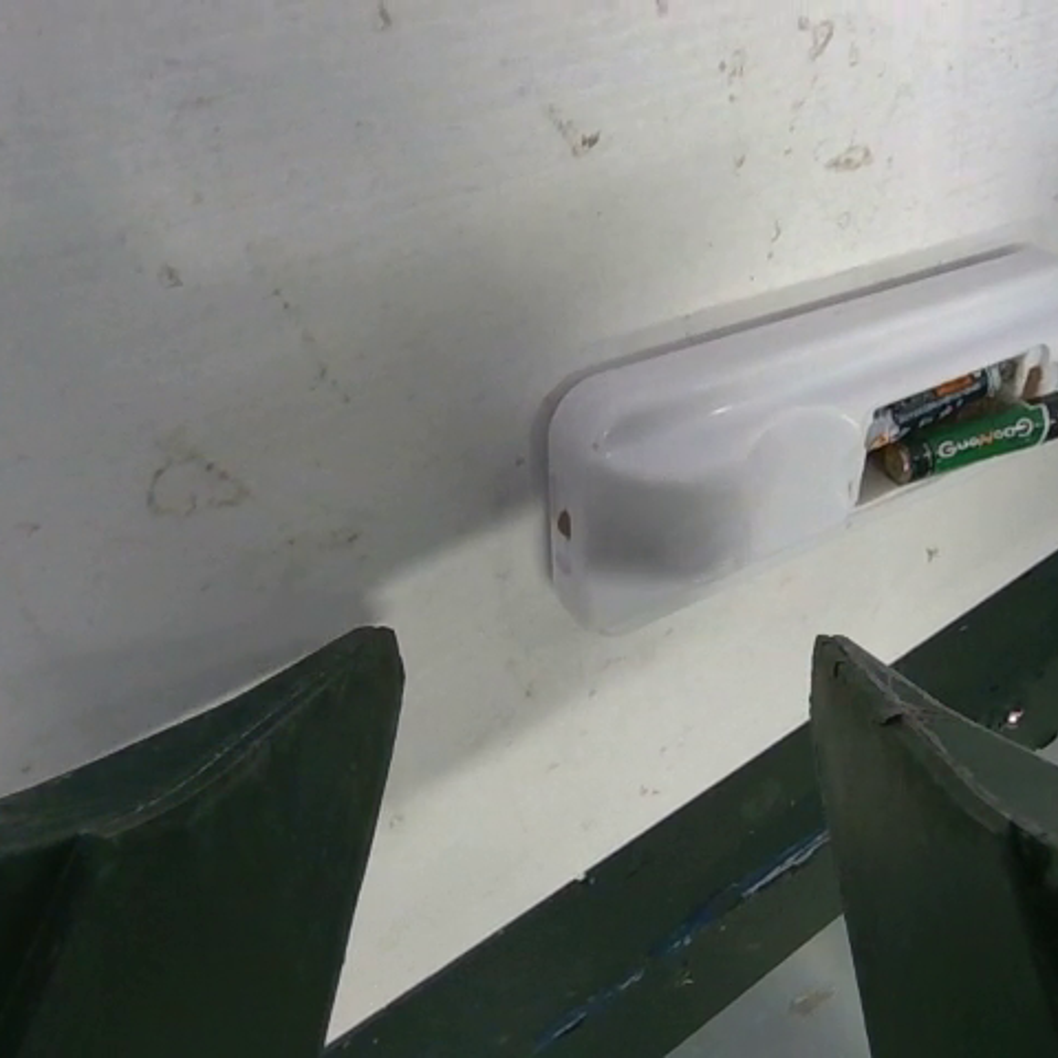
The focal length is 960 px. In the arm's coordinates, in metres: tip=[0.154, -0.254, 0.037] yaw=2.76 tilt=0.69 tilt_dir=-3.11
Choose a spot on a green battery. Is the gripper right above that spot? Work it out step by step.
Green battery: pixel (948, 446)
Going straight down, the gripper lands at: (506, 555)
Error right in the image ≈ 0.087 m
Error up in the image ≈ 0.005 m
Image right, in the arm's axes = (cos(yaw), sin(yaw)) = (cos(2.76), sin(2.76)) = (-0.928, 0.372)
Image up, in the arm's axes = (-sin(yaw), cos(yaw)) = (-0.372, -0.928)
Move = error right · image right + error up · image up = 0.087 · (-0.928, 0.372) + 0.005 · (-0.372, -0.928) = (-0.083, 0.028) m
New position = tip + move = (0.154, -0.254) + (-0.083, 0.028) = (0.071, -0.226) m
Distance to move = √((-0.083)² + 0.028²) = 0.088 m
Lined up (within 0.02 m)? 0.088 ≥ 0.02, so no
